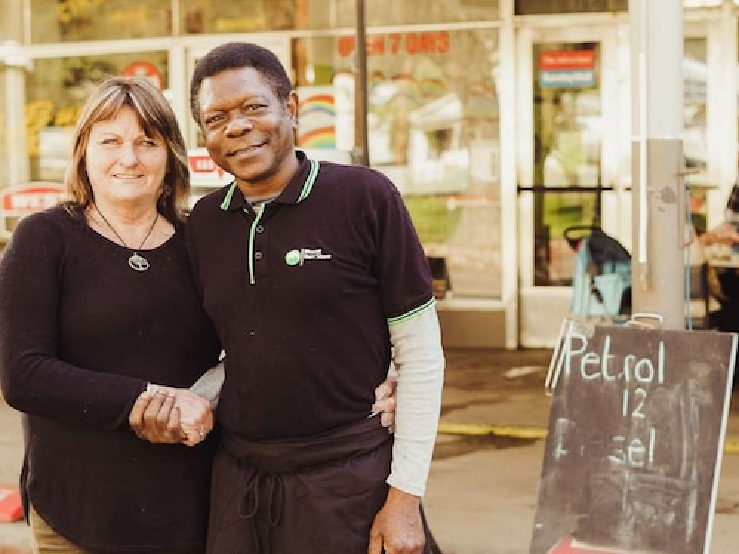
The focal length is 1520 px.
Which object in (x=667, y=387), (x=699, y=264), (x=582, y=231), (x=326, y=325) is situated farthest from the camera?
(x=582, y=231)

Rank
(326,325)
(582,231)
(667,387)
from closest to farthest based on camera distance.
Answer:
1. (326,325)
2. (667,387)
3. (582,231)

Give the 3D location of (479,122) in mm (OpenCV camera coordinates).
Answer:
(919, -1297, 12782)

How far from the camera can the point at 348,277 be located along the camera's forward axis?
310 centimetres

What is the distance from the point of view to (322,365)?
10.2 ft

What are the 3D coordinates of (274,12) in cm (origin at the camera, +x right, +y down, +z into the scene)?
(-82, -229, 1331)

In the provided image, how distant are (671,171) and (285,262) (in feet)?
9.40

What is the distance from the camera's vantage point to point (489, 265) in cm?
1283

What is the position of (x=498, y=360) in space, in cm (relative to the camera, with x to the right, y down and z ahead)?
(103, 67, 1217)

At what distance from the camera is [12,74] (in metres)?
14.3

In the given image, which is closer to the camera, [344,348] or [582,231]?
[344,348]

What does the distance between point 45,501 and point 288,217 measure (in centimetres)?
84

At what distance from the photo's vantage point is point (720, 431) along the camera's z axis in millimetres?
5273

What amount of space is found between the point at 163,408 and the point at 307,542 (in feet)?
1.33

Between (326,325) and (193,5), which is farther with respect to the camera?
(193,5)

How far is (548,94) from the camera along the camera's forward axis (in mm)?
12655

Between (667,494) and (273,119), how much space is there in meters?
2.71

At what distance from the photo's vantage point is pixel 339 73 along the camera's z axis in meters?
13.0

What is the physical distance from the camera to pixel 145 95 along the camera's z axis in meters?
3.38

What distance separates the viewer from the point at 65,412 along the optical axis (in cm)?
318

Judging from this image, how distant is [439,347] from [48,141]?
11493mm

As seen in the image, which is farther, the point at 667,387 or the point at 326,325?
the point at 667,387

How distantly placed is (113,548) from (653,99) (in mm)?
3084
